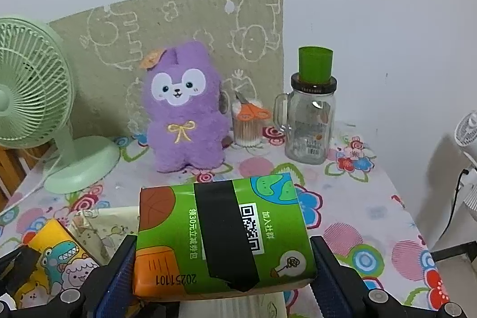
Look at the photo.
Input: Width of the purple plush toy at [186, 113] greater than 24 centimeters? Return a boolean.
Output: false
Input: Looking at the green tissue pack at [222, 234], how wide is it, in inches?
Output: Roughly 2.7 inches.
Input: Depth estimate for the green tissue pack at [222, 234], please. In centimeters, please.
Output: Its depth is about 10.7 centimeters.
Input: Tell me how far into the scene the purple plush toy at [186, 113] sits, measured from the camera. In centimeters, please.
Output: About 42.7 centimeters.
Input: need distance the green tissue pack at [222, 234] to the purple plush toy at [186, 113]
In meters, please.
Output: Looks like 0.345 meters.
